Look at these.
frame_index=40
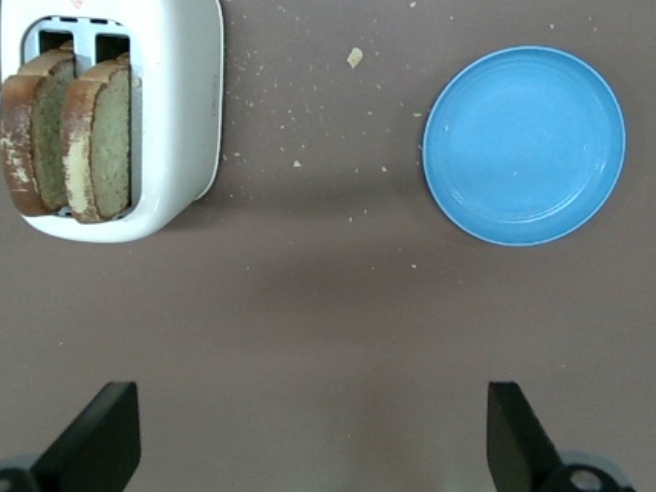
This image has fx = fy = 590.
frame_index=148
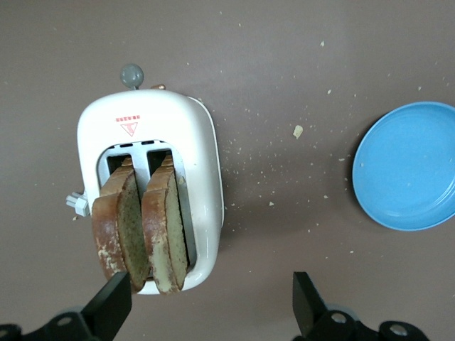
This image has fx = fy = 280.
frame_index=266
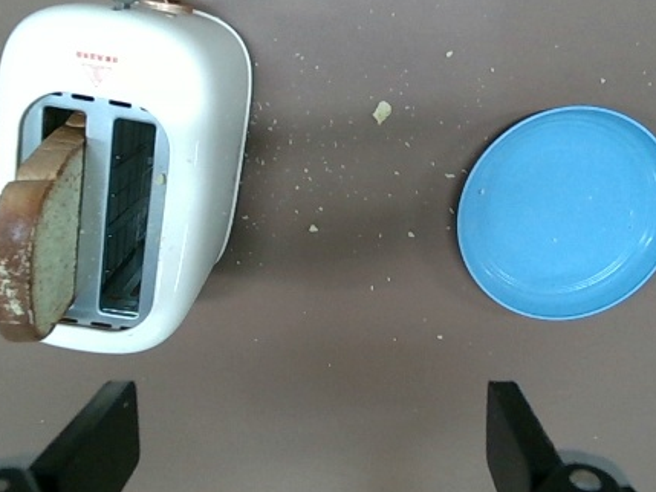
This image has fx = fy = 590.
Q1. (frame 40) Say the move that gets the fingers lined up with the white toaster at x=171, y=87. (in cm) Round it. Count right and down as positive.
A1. -12, -10

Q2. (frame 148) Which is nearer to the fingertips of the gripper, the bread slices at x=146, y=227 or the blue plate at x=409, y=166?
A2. bread slices

